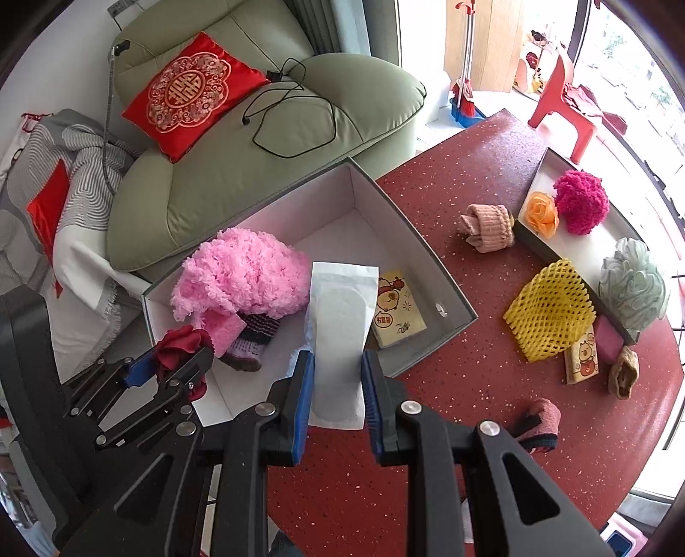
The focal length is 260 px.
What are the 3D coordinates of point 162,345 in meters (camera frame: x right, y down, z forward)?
(-0.118, 0.036, 0.150)

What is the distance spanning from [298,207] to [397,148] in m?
0.51

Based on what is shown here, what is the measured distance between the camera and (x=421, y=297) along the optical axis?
0.942ft

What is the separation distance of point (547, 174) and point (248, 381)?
0.56m

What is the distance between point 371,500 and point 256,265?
0.29 metres

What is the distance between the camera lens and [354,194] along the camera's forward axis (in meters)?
0.32

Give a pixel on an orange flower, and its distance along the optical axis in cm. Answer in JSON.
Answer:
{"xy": [542, 214], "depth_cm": 26.3}

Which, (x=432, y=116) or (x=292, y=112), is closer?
(x=292, y=112)

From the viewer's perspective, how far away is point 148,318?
24.0cm

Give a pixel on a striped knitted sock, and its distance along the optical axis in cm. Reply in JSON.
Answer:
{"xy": [253, 339], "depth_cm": 27.6}

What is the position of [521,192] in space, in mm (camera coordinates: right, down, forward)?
(290, -156, 315)

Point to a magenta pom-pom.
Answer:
(580, 202)

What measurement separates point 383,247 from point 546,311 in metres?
0.23

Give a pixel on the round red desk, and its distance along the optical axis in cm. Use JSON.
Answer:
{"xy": [450, 206], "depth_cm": 32.8}

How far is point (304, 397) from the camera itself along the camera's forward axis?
88 mm

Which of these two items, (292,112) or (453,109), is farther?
(453,109)

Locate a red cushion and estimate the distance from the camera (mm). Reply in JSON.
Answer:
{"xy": [189, 94], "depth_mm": 564}

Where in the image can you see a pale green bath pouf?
[634,285]

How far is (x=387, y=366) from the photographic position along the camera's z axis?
0.923 ft

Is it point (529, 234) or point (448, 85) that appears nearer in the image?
point (529, 234)

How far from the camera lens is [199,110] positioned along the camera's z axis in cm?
60.3

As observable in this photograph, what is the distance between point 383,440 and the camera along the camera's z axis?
67mm

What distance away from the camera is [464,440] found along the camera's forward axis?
0.06 meters
